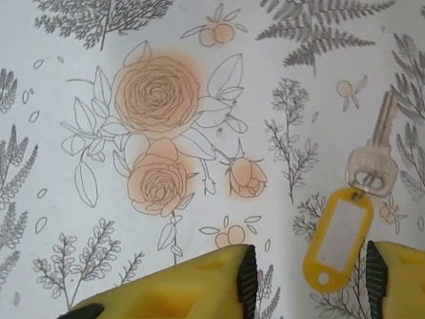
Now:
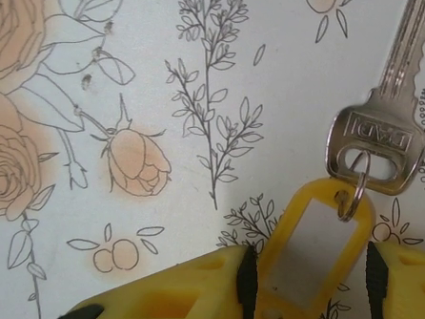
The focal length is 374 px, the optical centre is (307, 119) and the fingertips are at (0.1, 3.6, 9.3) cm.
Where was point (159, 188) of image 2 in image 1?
[259, 192]
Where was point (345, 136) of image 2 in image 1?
[356, 165]
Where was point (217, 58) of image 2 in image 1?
[293, 119]
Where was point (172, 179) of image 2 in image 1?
[267, 186]
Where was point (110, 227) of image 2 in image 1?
[227, 218]
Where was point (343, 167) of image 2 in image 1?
[355, 181]
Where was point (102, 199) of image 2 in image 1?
[224, 200]
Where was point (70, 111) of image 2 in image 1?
[208, 148]
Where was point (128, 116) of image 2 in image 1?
[242, 150]
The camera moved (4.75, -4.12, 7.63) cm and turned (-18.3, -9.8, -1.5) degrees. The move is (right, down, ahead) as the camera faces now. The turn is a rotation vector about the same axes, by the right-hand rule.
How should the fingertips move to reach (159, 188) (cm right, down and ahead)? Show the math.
In image 1: (259, 192)
Lens distortion: small
Without the rotation = (259, 192) rotated by (18.3, 9.8, 1.5) degrees = (324, 71)
Parallax in x = 324 - 159 = 165 px
Pixels from centre = 324 - 307 = 17 px
Depth = (focal length × move right - pixels from centre × move ahead) / parallax = (374 × 4.75 - 17 × 7.63) / 165 = (1776.5 - 129.71) / 165 = 1646.79 / 165 = 10.0 cm
Right of the camera = (x - centre x) × depth / focal length = (159 - 307) × 10.0 / 374 = -4.0 cm
Down from the camera = (y - centre y) × depth / focal length = (188 - 119) × 10.0 / 374 = 1.8 cm
From the fingertips = (right, down, depth) - fingertips = (-4.0, 1.8, 10.0) - (0.1, 3.6, 9.3) = (-4.1, -1.8, 0.7) cm
Between the fingers? maybe
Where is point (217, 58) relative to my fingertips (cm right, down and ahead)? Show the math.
In image 1: (293, 119)
Lens distortion: small
Without the rotation = (293, 119) rotated by (18.3, 9.8, 1.5) degrees = (360, -5)
Parallax in x = 360 - 217 = 143 px
Pixels from centre = 360 - 307 = 53 px
Depth = (focal length × move right - pixels from centre × move ahead) / parallax = (374 × 4.75 - 53 × 7.63) / 143 = (1776.5 - 404.39) / 143 = 1372.11 / 143 = 9.6 cm
Right of the camera = (x - centre x) × depth / focal length = (217 - 307) × 9.6 / 374 = -2.3 cm
Down from the camera = (y - centre y) × depth / focal length = (58 - 119) × 9.6 / 374 = -1.6 cm
From the fingertips = (right, down, depth) - fingertips = (-2.3, -1.6, 9.6) - (0.1, 3.6, 9.3) = (-2.4, -5.2, 0.3) cm
Between the fingers? no
